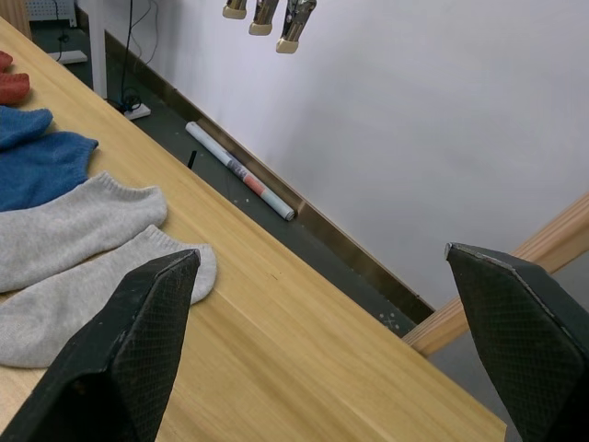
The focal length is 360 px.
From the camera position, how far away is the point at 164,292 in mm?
78

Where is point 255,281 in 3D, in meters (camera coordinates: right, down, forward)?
(-0.039, 0.065, 0.368)

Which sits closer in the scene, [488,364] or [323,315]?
[488,364]

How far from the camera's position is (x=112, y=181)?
379mm

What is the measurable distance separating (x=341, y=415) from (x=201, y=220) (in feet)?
0.797

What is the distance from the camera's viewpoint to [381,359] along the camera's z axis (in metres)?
0.354

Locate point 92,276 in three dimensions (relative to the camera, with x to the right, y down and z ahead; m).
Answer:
(-0.177, 0.052, 0.313)

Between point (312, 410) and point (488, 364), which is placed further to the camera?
point (312, 410)

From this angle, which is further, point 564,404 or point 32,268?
point 32,268

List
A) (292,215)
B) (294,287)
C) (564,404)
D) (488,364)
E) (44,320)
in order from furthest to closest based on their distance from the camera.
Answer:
(292,215)
(294,287)
(44,320)
(488,364)
(564,404)

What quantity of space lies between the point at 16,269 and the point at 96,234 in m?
0.068

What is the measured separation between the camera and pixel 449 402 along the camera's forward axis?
34.8 centimetres

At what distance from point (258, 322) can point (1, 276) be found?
0.217 metres

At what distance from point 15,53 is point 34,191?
29.9cm

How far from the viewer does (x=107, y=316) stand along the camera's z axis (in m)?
0.068

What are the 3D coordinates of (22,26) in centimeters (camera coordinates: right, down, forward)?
(-43.6, -30.7, 57.1)

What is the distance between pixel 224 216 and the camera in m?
0.415

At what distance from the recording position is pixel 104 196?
374 mm

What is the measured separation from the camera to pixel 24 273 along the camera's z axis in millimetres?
298

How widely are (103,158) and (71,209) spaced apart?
0.095 m

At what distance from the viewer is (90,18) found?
113.4 centimetres

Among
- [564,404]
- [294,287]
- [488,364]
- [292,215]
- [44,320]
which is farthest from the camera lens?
[292,215]

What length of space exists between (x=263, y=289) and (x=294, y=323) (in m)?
0.046
